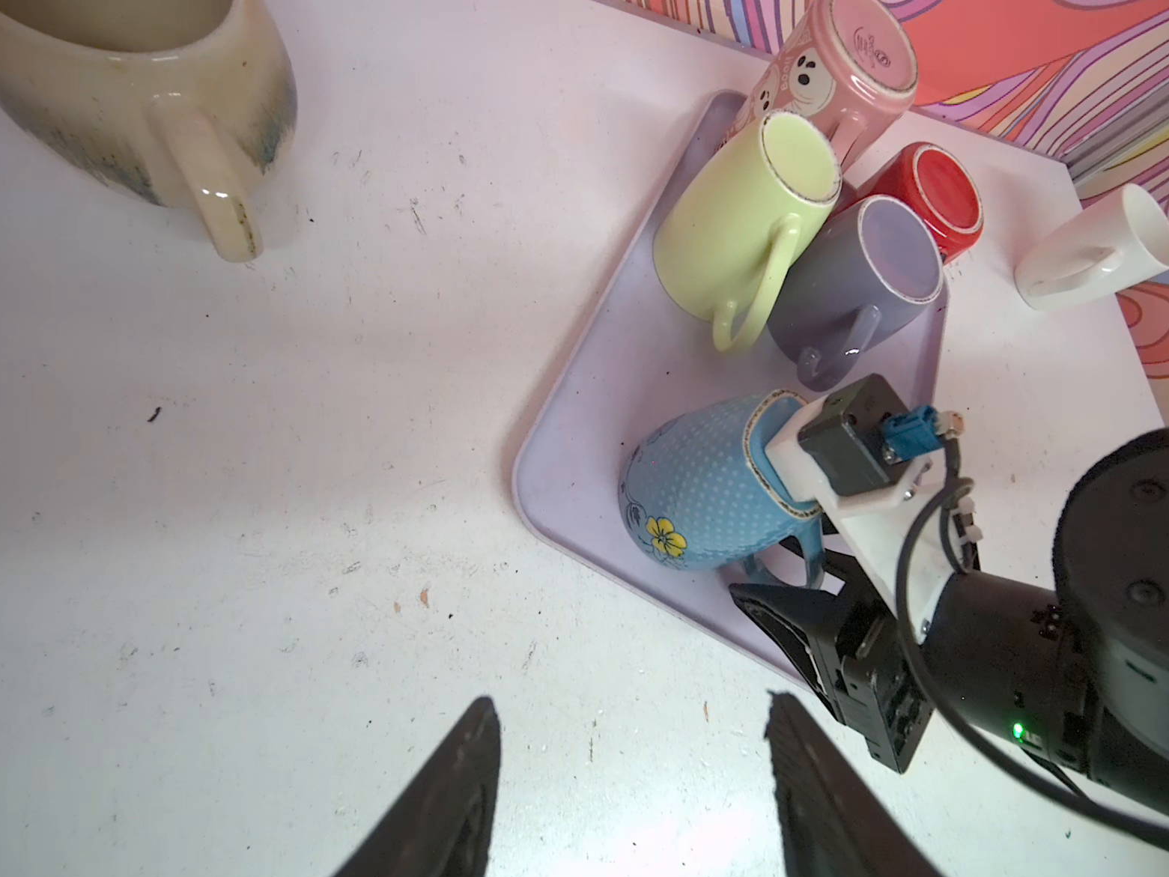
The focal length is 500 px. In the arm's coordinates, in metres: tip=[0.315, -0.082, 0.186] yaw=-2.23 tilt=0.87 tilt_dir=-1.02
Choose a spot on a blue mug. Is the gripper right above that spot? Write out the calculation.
Blue mug: pixel (696, 499)
Where the gripper would land: (490, 669)
Error right in the image ≈ 0.074 m
Error up in the image ≈ 0.070 m
Image right, in the arm's axes = (cos(yaw), sin(yaw)) = (cos(-2.23), sin(-2.23)) = (-0.612, -0.790)
Image up, in the arm's axes = (-sin(yaw), cos(yaw)) = (0.790, -0.612)
Move = error right · image right + error up · image up = 0.074 · (-0.612, -0.790) + 0.070 · (0.790, -0.612) = (0.010, -0.101) m
Target = tip + move = (0.315, -0.082) + (0.010, -0.101) = (0.325, -0.183) m
Distance to move = √(0.010² + (-0.101)²) = 0.101 m
Lined up (within 0.02 m)? 0.101 ≥ 0.02, so no
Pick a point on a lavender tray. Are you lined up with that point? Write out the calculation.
Lavender tray: pixel (580, 420)
Where the gripper would land: (490, 669)
Error right in the image ≈ 0.040 m
Error up in the image ≈ 0.127 m
Image right, in the arm's axes = (cos(yaw), sin(yaw)) = (cos(-2.23), sin(-2.23)) = (-0.612, -0.790)
Image up, in the arm's axes = (-sin(yaw), cos(yaw)) = (0.790, -0.612)
Move = error right · image right + error up · image up = 0.040 · (-0.612, -0.790) + 0.127 · (0.790, -0.612) = (0.076, -0.109) m
Target = tip + move = (0.315, -0.082) + (0.076, -0.109) = (0.391, -0.191) m
Distance to move = √(0.076² + (-0.109)²) = 0.133 m
Lined up (within 0.02 m)? 0.133 ≥ 0.02, so no
